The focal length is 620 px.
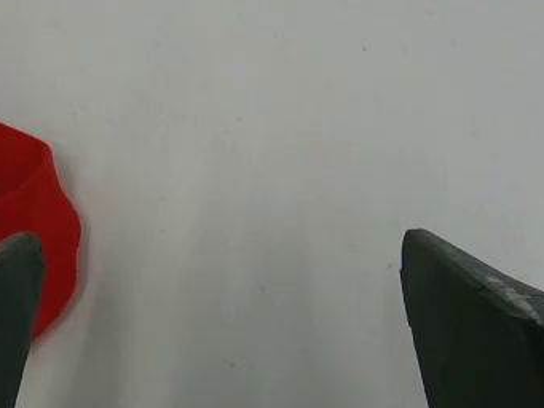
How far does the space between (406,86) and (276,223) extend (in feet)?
0.265

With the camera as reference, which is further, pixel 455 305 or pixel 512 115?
pixel 512 115

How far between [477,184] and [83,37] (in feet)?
0.541

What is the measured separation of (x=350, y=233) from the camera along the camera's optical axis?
0.220m

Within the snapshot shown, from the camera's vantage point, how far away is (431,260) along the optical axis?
0.434ft

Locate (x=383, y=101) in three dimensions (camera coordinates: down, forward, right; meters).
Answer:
(-0.041, 0.246, 0.044)

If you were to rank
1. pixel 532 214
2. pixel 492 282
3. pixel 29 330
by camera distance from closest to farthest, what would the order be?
pixel 492 282 < pixel 29 330 < pixel 532 214

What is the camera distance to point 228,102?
239 millimetres

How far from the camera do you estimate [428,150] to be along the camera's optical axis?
238 millimetres

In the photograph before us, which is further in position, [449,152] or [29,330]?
[449,152]

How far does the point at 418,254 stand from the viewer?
0.461 ft

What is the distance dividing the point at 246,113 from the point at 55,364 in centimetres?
11.2

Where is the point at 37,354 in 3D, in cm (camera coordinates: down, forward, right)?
(4.7, 19.3, -7.4)

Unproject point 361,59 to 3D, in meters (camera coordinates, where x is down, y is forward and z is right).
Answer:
(-0.059, 0.254, 0.036)

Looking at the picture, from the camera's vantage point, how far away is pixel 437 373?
0.424ft

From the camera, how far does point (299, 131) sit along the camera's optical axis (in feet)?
0.776

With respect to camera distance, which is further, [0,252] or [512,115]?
[512,115]

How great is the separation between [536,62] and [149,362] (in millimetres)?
195

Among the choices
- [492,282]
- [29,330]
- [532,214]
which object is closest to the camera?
[492,282]

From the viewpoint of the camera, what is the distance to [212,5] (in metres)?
0.260

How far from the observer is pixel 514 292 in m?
0.110

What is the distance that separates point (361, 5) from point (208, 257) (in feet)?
0.434

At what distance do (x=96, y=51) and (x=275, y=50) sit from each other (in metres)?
0.073
